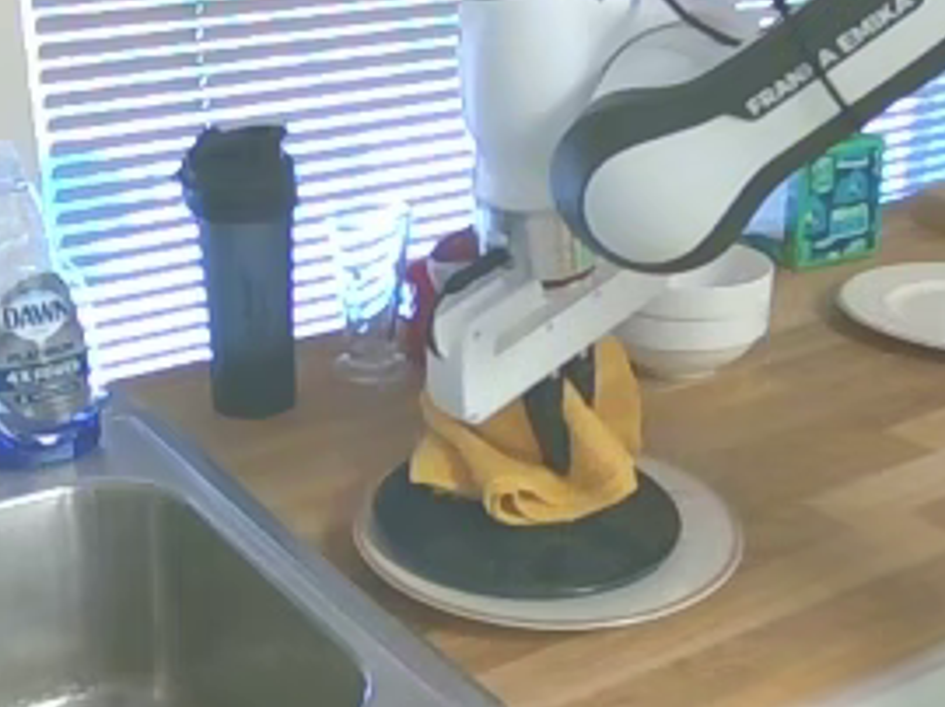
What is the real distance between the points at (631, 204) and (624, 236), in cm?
1.8
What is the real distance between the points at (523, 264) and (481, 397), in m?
0.084
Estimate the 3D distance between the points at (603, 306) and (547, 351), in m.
0.054
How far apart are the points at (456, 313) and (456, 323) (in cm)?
0.7
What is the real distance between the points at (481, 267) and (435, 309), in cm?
3.9
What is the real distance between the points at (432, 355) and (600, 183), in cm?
19.3
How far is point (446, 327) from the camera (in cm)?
82.2
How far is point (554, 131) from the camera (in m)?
0.767
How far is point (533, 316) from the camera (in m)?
0.854
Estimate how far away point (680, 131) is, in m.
0.655
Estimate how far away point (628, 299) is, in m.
0.907
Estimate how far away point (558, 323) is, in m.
0.869
